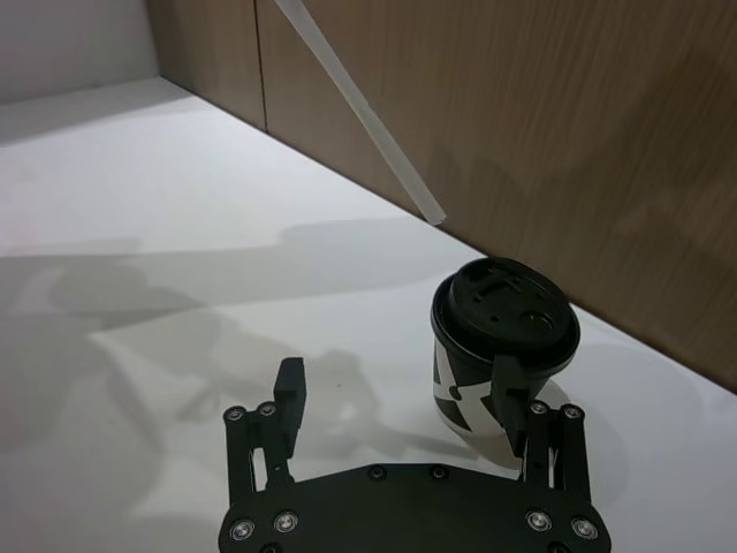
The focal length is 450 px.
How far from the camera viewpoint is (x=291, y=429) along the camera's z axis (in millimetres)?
152

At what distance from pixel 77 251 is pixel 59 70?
513 mm

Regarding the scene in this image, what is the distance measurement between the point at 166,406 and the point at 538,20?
0.401 meters

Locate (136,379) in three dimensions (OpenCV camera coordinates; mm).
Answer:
(-178, 78, 341)

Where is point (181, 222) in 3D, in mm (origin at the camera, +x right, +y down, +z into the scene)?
(-209, -59, 498)

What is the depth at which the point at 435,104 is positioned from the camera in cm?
44.7

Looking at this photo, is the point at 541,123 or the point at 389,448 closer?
the point at 389,448

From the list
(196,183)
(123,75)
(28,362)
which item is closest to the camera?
(28,362)

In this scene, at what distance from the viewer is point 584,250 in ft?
1.317

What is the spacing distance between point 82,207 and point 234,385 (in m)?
0.322

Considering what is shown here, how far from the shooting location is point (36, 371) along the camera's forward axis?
1.121 feet

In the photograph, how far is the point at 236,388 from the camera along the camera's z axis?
33.9 centimetres

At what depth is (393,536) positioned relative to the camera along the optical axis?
10.7 centimetres

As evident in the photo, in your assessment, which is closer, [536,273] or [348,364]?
[536,273]

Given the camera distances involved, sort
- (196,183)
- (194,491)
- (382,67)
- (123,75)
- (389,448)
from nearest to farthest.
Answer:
1. (194,491)
2. (389,448)
3. (382,67)
4. (196,183)
5. (123,75)

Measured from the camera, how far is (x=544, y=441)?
0.137m

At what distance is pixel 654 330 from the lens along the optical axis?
1.268 feet

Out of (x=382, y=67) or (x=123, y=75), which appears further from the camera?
(x=123, y=75)

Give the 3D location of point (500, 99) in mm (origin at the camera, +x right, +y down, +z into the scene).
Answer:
(114, -155, 395)

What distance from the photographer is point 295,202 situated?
1.784ft

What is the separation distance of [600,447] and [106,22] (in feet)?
3.118

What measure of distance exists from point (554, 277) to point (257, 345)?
0.933 feet

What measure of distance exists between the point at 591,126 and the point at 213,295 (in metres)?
0.349
